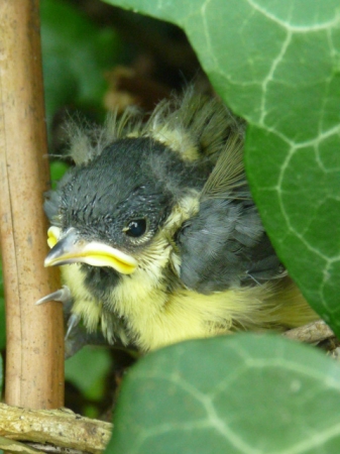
The bird at pixel (166, 230) measures 36 mm across.
The bird at pixel (166, 230) sits 139 mm from the camera.
